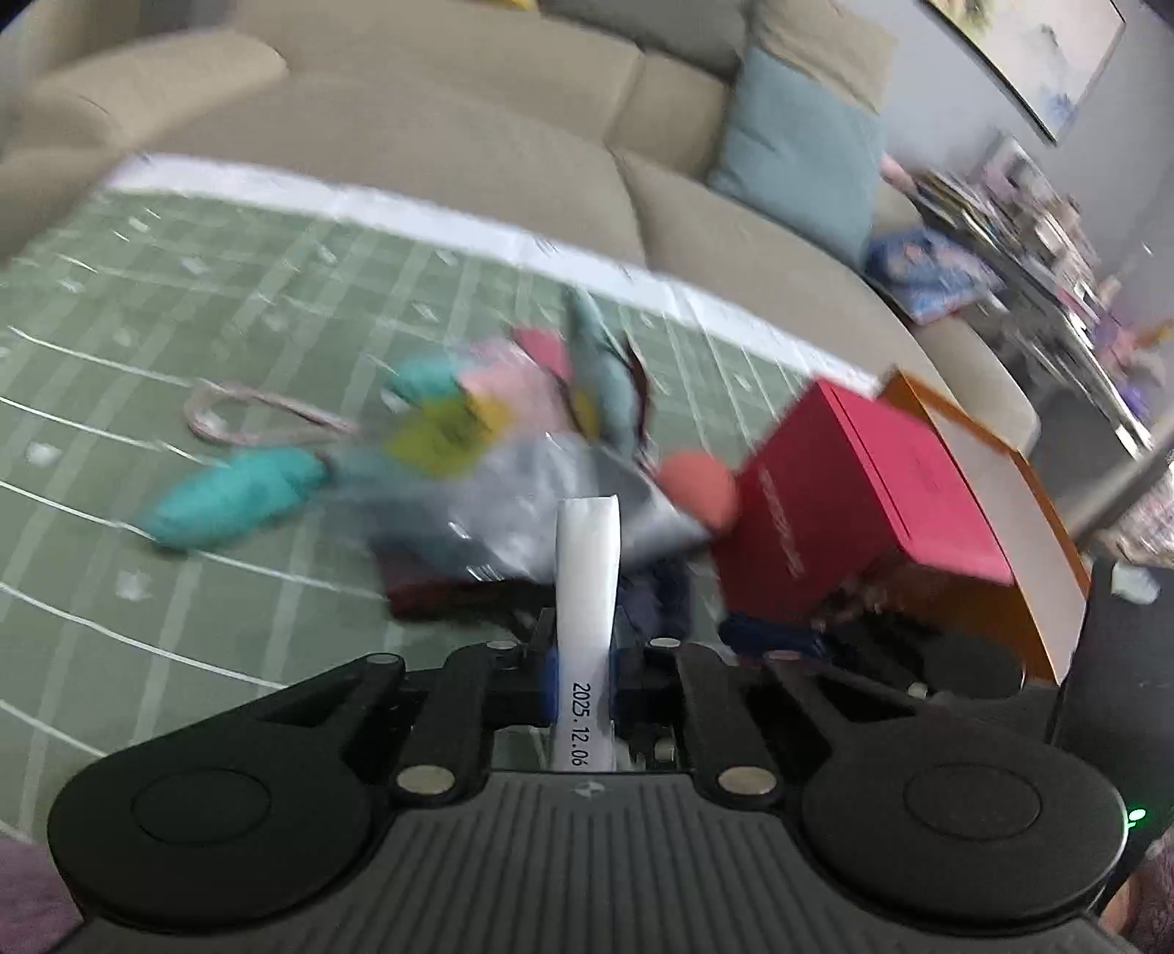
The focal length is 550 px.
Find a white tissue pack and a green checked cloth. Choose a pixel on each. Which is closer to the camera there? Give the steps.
White tissue pack: pixel (587, 587), depth ≈ 11.8 cm
Green checked cloth: pixel (183, 309), depth ≈ 26.7 cm
Compare the depths: 11.8 < 26.7
Answer: white tissue pack
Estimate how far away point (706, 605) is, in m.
0.290
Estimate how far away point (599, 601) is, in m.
0.118
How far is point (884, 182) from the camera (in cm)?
117.7
